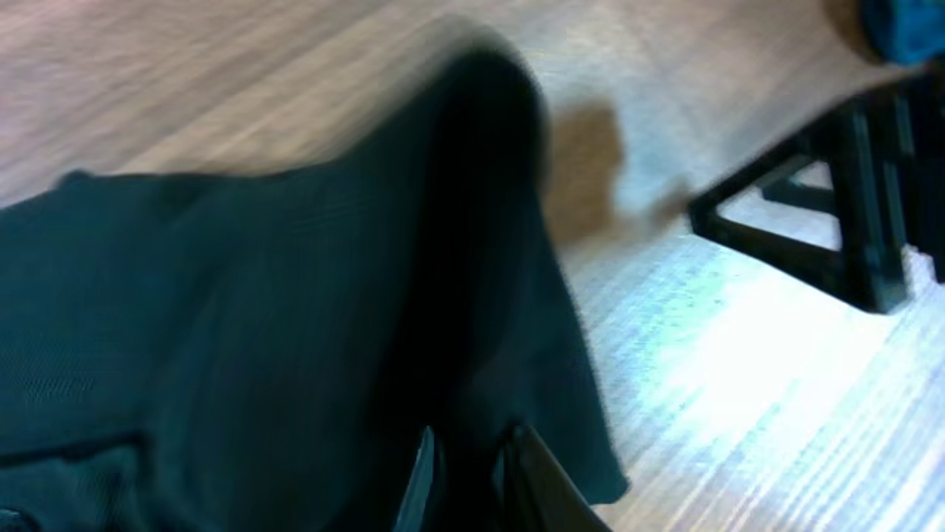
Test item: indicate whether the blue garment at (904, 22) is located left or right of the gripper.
Right
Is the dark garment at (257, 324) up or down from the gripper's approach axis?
Down
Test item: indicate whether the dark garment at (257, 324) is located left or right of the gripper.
Left
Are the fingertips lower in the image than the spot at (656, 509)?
No
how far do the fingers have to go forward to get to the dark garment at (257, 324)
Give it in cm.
Approx. 8.0 cm
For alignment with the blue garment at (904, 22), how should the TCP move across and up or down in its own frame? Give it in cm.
25.8 cm right; 7.8 cm up
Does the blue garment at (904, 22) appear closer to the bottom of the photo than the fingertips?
No
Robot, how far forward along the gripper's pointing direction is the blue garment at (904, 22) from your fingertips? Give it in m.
Approx. 0.250 m
